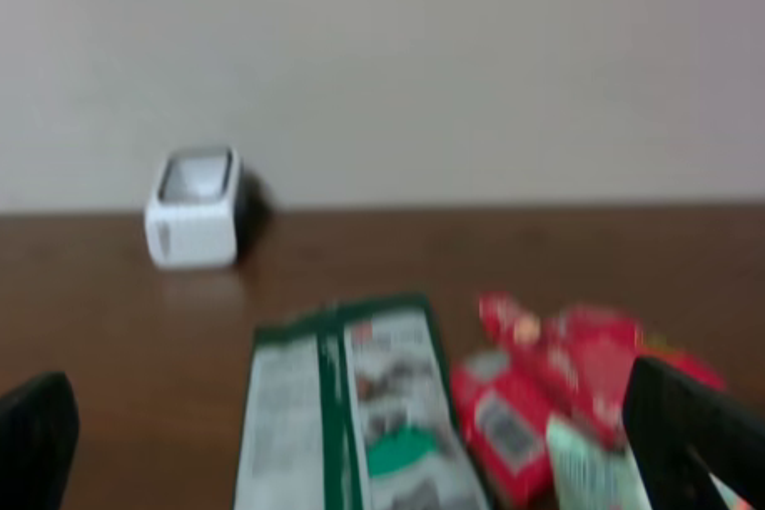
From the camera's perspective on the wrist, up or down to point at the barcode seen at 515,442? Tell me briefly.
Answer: Down, in the image.
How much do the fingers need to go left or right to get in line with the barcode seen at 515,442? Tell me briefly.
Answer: Around 3.6 inches right.
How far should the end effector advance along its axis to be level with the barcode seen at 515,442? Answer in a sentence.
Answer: That'd be 5.4 inches.
